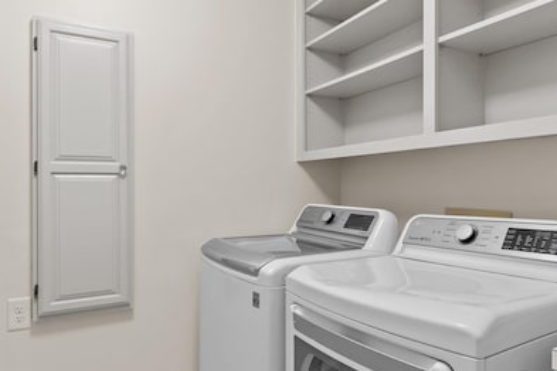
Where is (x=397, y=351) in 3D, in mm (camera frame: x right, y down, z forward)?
(253, 355, 892)

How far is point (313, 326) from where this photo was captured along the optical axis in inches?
44.8

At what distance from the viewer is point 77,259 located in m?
1.78

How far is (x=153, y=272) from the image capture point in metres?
1.98

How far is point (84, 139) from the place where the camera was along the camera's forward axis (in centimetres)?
180

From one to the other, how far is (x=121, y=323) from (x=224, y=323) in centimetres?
60

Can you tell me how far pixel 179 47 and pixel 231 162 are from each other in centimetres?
61

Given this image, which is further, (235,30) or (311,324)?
(235,30)

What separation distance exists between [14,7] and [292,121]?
136cm

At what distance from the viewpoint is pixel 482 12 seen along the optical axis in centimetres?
163

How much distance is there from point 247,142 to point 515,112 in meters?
1.24

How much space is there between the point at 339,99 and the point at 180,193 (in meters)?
1.06

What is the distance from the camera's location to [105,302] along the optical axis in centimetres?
183

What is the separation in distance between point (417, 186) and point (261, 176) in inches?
31.4

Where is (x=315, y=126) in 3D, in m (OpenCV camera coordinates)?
(0.21, -0.33, 2.34)

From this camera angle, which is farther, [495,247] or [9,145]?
[9,145]

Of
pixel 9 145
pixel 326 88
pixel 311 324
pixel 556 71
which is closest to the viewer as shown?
pixel 311 324

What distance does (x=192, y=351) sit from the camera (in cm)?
206

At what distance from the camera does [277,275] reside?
4.37ft

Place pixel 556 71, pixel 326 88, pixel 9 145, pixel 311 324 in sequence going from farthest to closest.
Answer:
pixel 326 88
pixel 9 145
pixel 556 71
pixel 311 324

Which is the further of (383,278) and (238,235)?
(238,235)

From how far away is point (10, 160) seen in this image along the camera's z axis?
5.61 feet

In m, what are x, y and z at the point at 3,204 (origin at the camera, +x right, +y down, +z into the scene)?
(-1.10, 0.08, 1.70)
